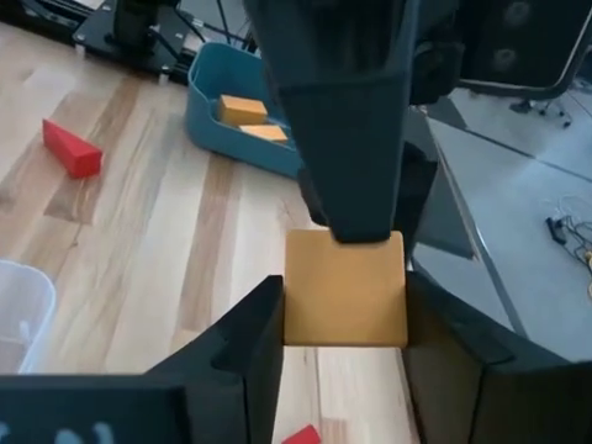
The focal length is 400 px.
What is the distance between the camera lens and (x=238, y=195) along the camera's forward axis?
0.47 m

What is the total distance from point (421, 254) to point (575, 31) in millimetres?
1984

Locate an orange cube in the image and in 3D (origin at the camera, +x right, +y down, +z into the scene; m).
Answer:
(344,290), at (0.012, 0.017, 0.101)

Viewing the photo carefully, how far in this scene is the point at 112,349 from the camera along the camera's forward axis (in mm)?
303

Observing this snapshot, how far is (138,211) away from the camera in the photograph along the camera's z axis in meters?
0.40

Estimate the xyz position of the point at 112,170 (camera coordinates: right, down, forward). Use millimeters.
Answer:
(-194, -54, 419)

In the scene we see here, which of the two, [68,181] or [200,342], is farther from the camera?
[68,181]

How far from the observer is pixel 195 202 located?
1.438 ft

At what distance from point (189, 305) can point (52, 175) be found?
188 mm

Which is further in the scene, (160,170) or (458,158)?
(458,158)

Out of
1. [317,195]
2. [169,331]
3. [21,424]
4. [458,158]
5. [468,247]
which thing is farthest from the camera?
[458,158]

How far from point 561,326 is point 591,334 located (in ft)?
0.65

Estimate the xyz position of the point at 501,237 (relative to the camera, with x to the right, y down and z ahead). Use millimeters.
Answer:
(1230, 93, 2386)

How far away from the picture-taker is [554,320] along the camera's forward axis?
2.04m

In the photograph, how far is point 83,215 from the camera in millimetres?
370

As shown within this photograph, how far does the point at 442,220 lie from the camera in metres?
2.34

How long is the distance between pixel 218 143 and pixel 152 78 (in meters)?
0.17

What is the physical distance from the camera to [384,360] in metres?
0.40
